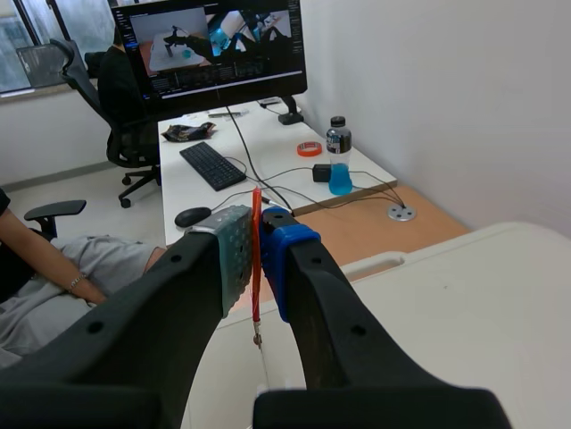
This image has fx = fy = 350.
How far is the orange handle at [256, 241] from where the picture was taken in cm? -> 12.7cm
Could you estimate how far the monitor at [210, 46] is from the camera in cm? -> 117.5cm
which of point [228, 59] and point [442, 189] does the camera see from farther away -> point [228, 59]
